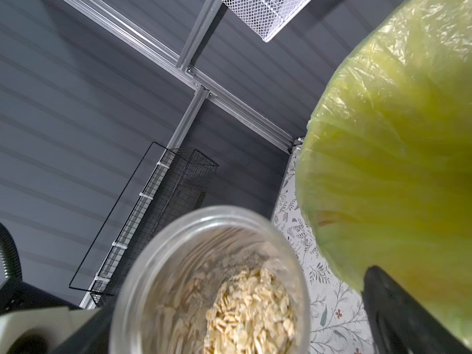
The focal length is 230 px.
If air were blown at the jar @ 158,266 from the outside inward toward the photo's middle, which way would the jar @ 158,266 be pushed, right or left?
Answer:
right
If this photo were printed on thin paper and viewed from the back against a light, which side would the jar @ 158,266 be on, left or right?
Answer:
right
